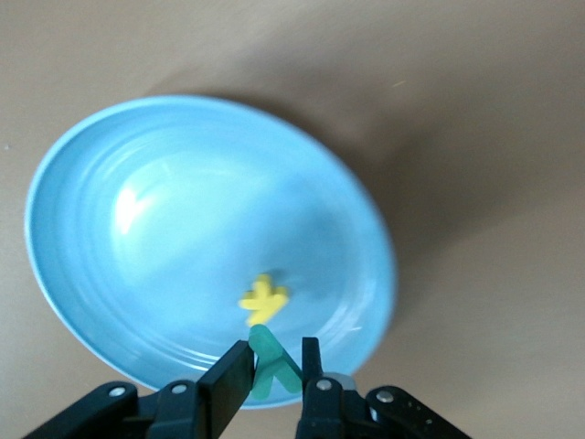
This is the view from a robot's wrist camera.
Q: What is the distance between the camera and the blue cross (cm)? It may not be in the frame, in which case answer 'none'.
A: none
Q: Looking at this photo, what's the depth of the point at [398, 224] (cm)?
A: 18.9 cm
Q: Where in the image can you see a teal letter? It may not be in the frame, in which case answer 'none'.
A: [272, 364]
